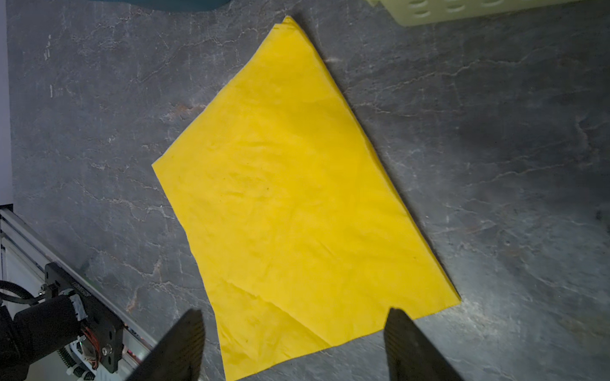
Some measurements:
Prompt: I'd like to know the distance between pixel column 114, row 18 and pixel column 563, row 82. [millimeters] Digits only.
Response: 389

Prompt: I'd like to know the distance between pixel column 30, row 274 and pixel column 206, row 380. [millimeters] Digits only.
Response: 427

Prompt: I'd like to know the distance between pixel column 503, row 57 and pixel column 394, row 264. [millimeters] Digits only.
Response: 122

